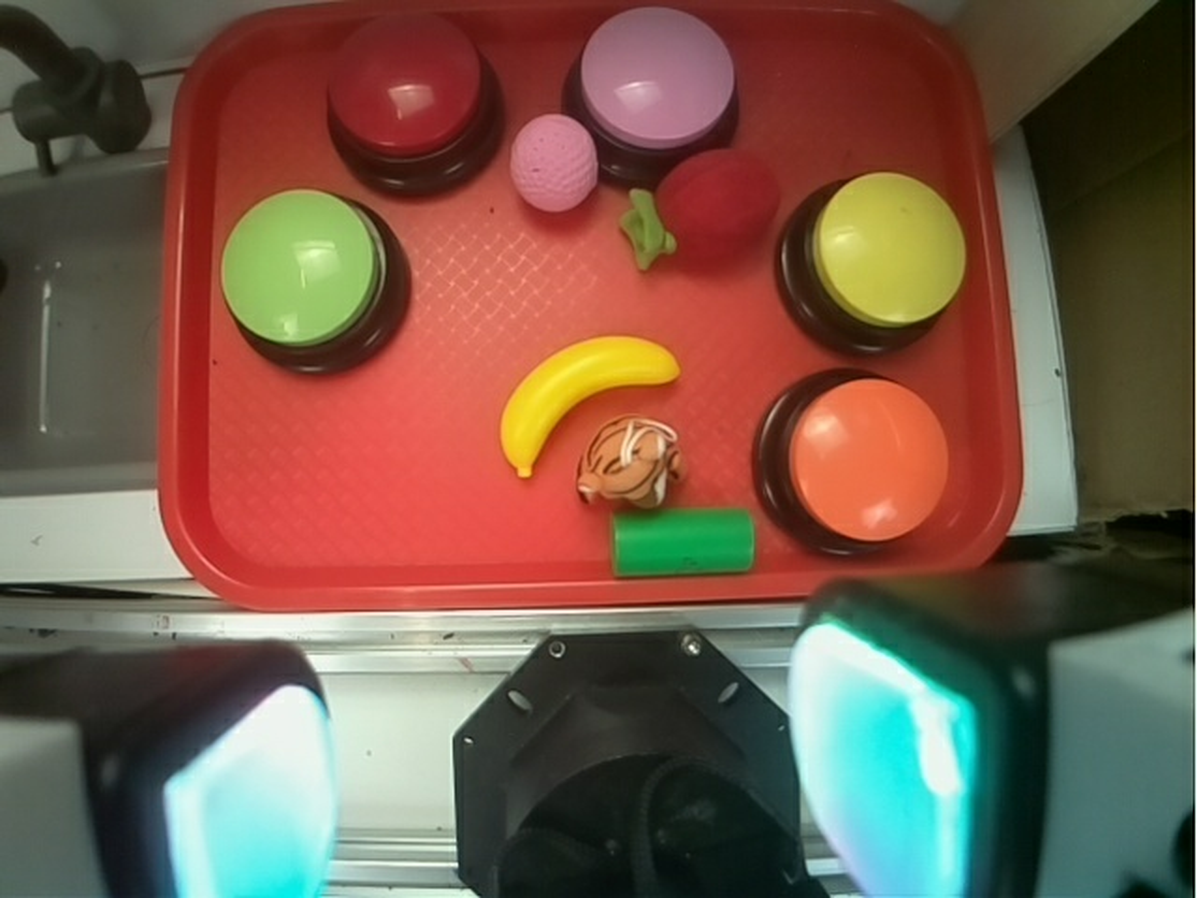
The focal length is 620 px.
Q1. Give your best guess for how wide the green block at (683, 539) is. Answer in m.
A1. About 0.029 metres.

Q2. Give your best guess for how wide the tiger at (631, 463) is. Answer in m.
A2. About 0.041 metres.

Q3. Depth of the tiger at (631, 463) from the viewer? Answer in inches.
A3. About 9.6 inches.

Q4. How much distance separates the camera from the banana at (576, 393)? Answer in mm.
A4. About 277 millimetres.

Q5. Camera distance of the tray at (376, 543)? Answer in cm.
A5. About 28.9 centimetres.

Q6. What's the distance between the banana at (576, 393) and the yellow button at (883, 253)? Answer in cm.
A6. About 14.7 centimetres.

